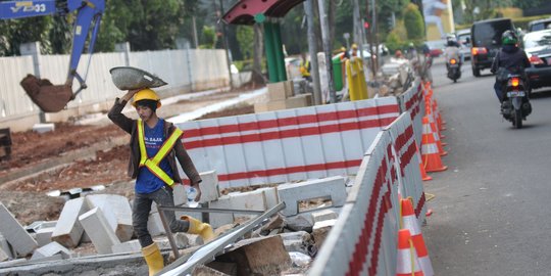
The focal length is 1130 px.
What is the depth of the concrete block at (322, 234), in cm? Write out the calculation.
Endpoints: (334, 219), (317, 247)
Actual size ≈ 29.3 cm
Size in pixels = sqrt((334 - 317)^2 + (247 - 219)^2) = 33 px
Distance = focal length * actual size / size in pixels = 1130 * 29.3 / 33 = 1003.3 cm
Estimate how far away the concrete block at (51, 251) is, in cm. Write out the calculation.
Endpoints: (32, 254), (71, 252)
Actual size ≈ 37.9 cm
Size in pixels = sqrt((71 - 32)^2 + (254 - 252)^2) = 39 px
Distance = focal length * actual size / size in pixels = 1130 * 37.9 / 39 = 1098.1 cm
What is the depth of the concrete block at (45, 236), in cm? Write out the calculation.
Endpoints: (34, 236), (51, 236)
Actual size ≈ 18.3 cm
Size in pixels = 51 - 34 = 17 px
Distance = focal length * actual size / size in pixels = 1130 * 18.3 / 17 = 1216.4 cm
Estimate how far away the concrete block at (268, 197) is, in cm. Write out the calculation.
Endpoints: (265, 187), (274, 206)
Actual size ≈ 23.3 cm
Size in pixels = sqrt((274 - 265)^2 + (206 - 187)^2) = 21 px
Distance = focal length * actual size / size in pixels = 1130 * 23.3 / 21 = 1253.8 cm
